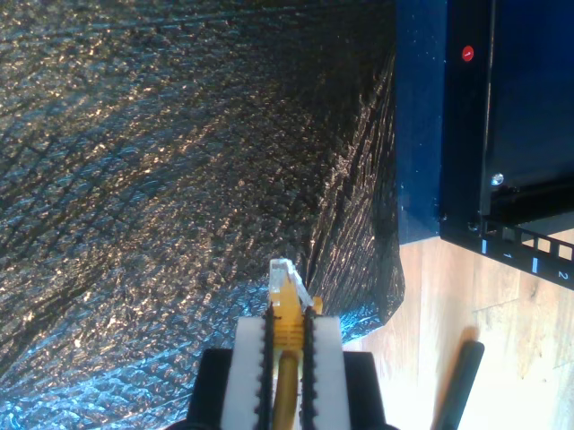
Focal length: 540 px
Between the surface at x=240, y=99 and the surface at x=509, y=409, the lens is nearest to the surface at x=240, y=99.
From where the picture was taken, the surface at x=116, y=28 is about 268 mm away.
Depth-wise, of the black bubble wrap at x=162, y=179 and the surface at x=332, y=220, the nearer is the black bubble wrap at x=162, y=179.
